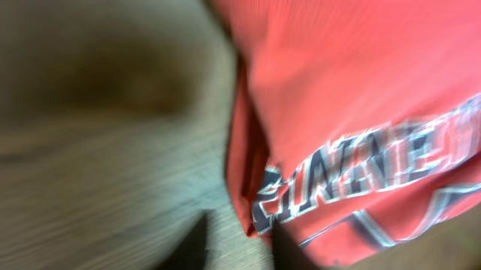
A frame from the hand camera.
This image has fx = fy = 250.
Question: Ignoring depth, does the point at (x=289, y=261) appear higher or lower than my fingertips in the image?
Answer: lower

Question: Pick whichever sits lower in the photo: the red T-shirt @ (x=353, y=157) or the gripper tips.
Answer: the gripper tips

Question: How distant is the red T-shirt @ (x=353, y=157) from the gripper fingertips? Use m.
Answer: 0.082 metres

